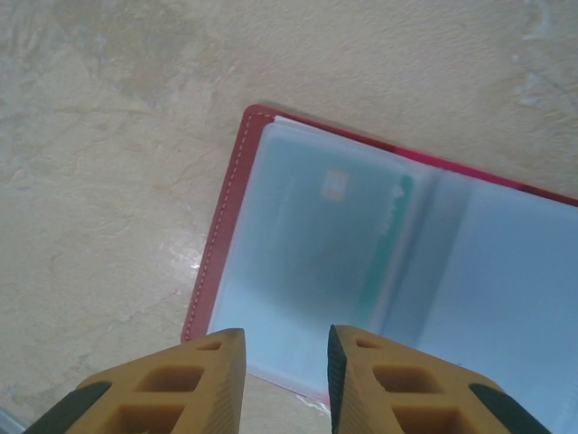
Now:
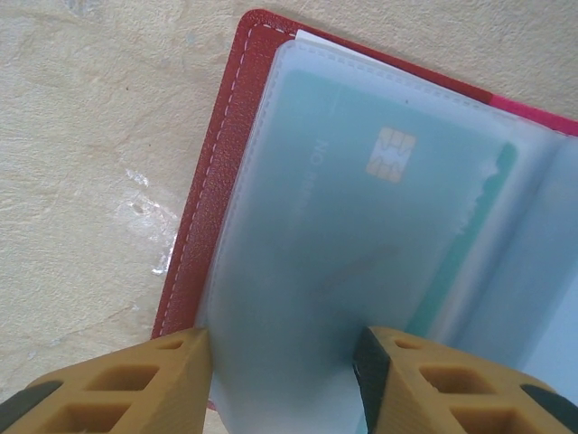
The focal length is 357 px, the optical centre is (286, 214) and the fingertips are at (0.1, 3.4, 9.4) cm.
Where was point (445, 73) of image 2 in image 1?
[368, 135]
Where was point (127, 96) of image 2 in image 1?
[178, 155]
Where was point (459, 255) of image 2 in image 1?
[385, 249]
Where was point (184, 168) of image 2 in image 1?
[212, 198]
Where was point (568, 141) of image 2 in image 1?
[445, 173]
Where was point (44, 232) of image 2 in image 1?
[123, 242]
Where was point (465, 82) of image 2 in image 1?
[379, 140]
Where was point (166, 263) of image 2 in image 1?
[199, 262]
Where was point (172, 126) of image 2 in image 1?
[205, 172]
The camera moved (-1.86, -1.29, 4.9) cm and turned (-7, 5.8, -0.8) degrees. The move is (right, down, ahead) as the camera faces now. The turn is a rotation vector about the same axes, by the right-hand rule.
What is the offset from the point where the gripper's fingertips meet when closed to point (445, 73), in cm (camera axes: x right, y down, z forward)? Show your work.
Match in image 1: (368, 135)
Lens distortion: small
Corrected for the turn = (368, 135) rotated by (7, -5.8, 0.8) degrees = (334, 91)
Shift in x = 334 − 445 = -111 px
Pixels from centre = 334 − 286 = 48 px
Depth = (focal length × move right − pixels from centre × move ahead) / shift = (357 × (-1.86) − 48 × 4.9) / (-111) = (-664.02 − 235.2) / (-111) = -899.22 / (-111) = 8.1 cm
Right of the camera = (x − centre x) × depth / focal length = (445 − 286) × 8.1 / 357 = 3.6 cm
Down from the camera = (y − centre y) × depth / focal length = (73 − 214) × 8.1 / 357 = -3.2 cm
From the fingertips = (right, down, depth) − fingertips = (3.6, -3.2, 8.1) − (0.1, 3.4, 9.4) = (3.5, -6.6, -1.3) cm
Between the fingers? no
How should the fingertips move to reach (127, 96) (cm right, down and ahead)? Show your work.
Match in image 1: (178, 155)
Lens distortion: small
Corrected for the turn = (178, 155) rotated by (7, -5.8, 0.8) degrees = (134, 104)
Shift in y = 104 − 96 = 8 px, too small to triangulate
Depth ≈ 9.2 cm
Right of the camera = (x − centre x) × depth / focal length = (127 − 286) × 9.2 / 357 = -4.1 cm
Down from the camera = (y − centre y) × depth / focal length = (96 − 214) × 9.2 / 357 = -3.0 cm
From the fingertips = (right, down, depth) − fingertips = (-4.1, -3.0, 9.2) − (0.1, 3.4, 9.4) = (-4.2, -6.4, -0.2) cm
Between the fingers? no
